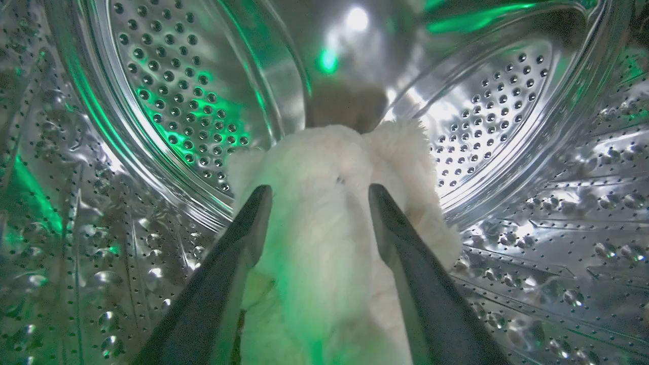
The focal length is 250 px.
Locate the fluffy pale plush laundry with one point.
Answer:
(325, 213)

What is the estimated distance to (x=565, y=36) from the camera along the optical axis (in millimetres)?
229
